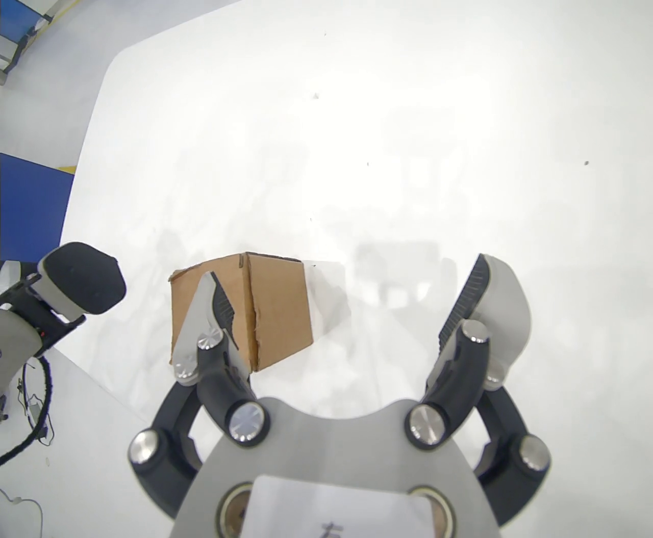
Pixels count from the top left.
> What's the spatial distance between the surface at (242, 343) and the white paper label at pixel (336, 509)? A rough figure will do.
Looks like 12 cm.
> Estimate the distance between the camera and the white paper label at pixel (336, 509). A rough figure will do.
The depth is 4 cm.
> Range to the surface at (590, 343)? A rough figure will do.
Somewhere near 17 cm.
